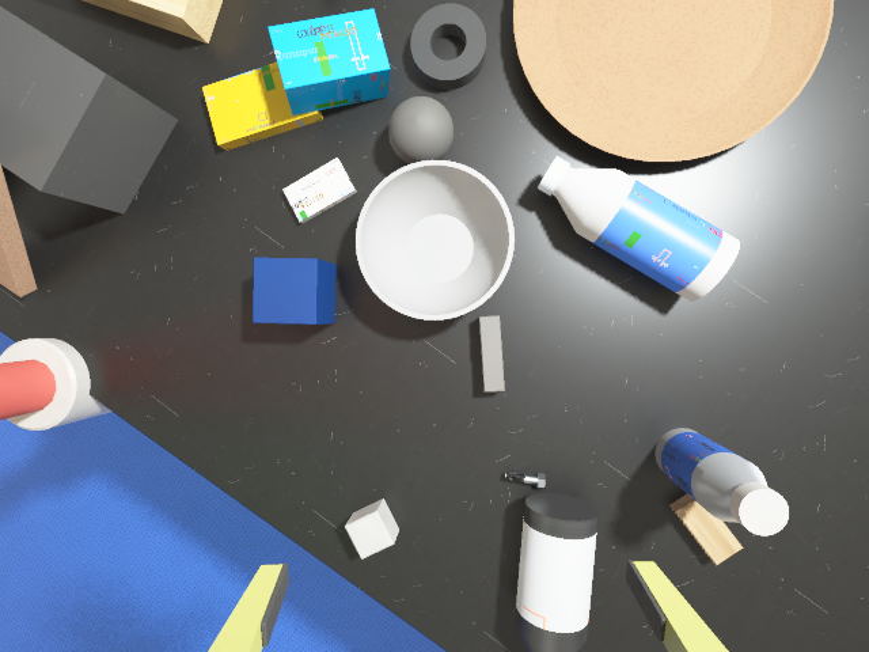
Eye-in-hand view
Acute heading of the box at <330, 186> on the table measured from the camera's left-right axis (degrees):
28
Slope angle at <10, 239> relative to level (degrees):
89
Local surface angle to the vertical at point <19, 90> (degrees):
90
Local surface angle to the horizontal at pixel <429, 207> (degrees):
49
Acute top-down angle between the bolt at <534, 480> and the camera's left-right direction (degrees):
7
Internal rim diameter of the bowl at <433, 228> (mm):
122
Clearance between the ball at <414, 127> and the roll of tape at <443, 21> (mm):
23
